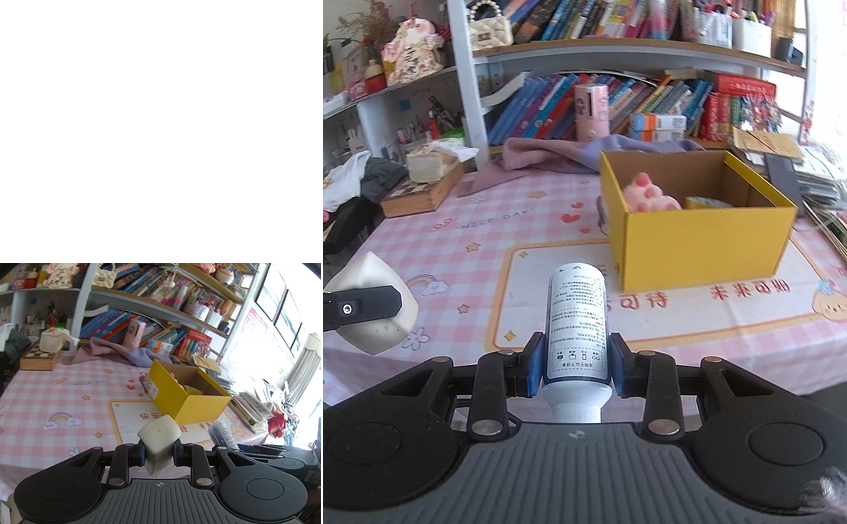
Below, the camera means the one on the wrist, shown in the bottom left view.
the white foam block seen at (159, 440) observed depth:
0.12 metres
distance from camera to point (201, 462):
0.08 metres
depth to point (58, 366):
0.47 metres
3D dist point (51, 408) to the white foam block seen at (159, 440):
0.35 metres
which farther point (51, 408) vs point (246, 353):
point (246, 353)
point (42, 381) depth from viewpoint:
0.38 metres
range to point (247, 414):
0.66 metres
